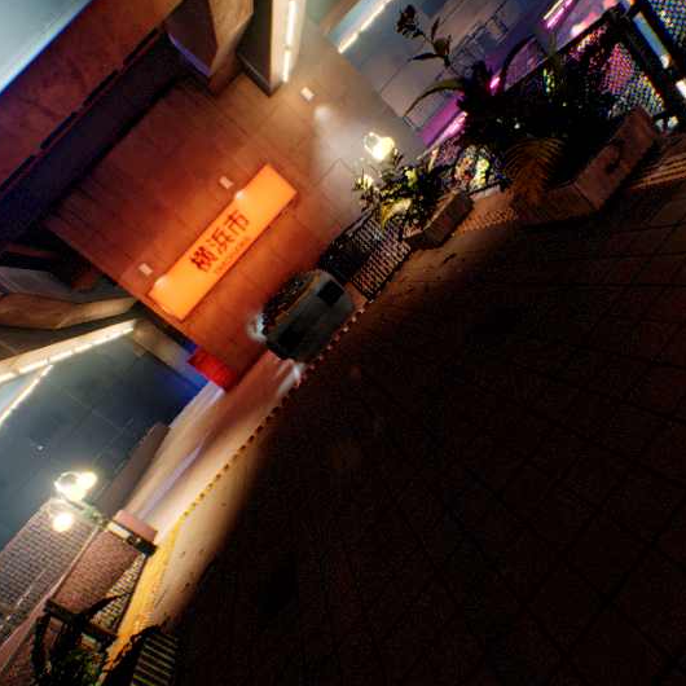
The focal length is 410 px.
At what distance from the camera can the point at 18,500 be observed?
1567 inches

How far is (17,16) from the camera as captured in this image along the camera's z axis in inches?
297

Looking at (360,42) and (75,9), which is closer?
(75,9)

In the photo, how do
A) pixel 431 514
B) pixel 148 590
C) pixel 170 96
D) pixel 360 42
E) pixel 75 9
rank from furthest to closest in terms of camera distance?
1. pixel 360 42
2. pixel 170 96
3. pixel 75 9
4. pixel 148 590
5. pixel 431 514

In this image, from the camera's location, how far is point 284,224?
16311mm

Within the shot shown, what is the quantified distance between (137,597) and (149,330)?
23.9 meters

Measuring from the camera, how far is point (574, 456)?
91.9 inches

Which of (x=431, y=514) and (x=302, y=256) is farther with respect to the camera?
(x=302, y=256)

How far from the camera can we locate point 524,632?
1.95 m

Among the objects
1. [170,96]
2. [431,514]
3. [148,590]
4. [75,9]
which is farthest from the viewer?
[170,96]

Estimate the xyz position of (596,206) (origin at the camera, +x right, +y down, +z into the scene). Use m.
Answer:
(2.36, -1.28, 3.70)

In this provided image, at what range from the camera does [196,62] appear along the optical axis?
43.3 feet

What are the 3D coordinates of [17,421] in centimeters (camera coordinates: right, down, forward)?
(-2933, 692, 3920)

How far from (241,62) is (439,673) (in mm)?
17506

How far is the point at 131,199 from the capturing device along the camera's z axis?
1522 cm

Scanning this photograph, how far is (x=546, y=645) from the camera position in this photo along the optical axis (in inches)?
72.4

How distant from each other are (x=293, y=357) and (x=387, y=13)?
146 feet

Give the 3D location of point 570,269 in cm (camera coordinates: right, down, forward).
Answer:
(204, -66, 359)

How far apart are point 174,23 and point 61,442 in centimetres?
3902

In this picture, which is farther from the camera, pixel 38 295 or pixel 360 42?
pixel 360 42

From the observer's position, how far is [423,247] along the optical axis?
25.4 ft

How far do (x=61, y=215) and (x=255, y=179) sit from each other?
22.6 ft

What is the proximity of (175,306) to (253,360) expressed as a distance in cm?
357
